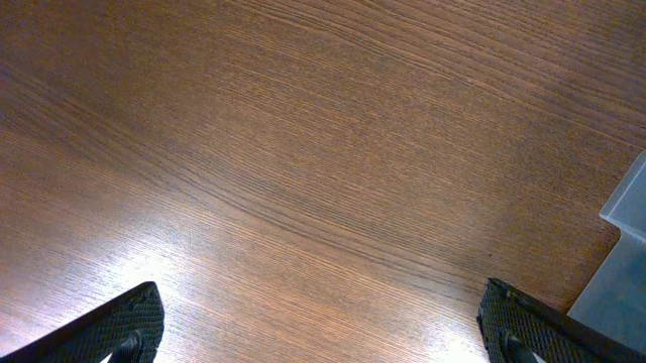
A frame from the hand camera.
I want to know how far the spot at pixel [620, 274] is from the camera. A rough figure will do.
approx. 26 centimeters

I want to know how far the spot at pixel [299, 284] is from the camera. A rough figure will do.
approx. 30 centimeters

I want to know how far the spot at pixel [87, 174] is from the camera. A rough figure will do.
approx. 31 centimeters

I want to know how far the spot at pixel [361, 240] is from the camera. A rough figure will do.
approx. 28 centimeters

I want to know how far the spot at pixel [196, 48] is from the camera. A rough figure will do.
approx. 27 centimeters

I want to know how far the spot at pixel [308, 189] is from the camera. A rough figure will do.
approx. 28 centimeters

